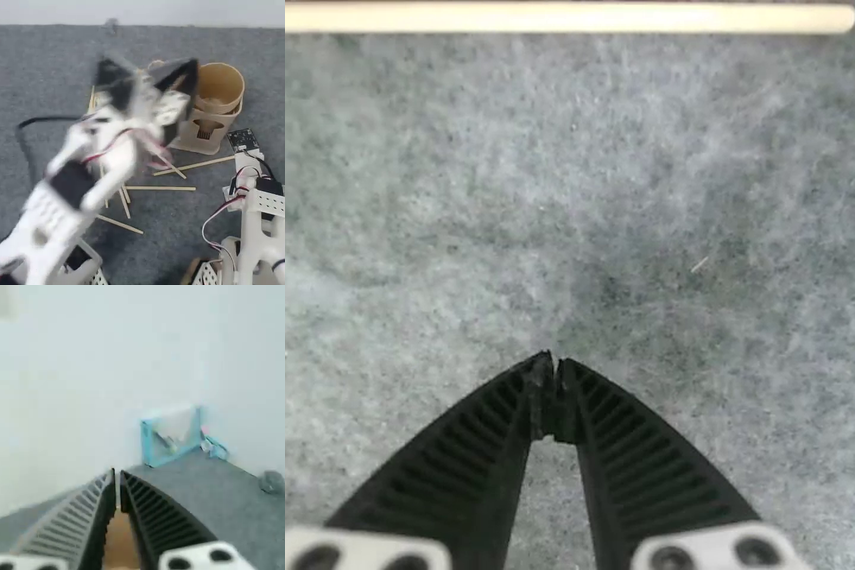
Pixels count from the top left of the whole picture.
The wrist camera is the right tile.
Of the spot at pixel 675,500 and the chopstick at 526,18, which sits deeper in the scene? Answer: Farther: the chopstick at 526,18
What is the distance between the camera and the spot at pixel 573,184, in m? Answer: Approximately 0.123 m.
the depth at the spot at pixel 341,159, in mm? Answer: About 120 mm from the camera.
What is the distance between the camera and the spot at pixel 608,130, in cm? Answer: 12.0 cm or so.
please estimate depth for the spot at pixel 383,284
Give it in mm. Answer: I'd estimate 127 mm.
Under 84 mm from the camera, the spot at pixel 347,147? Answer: No.
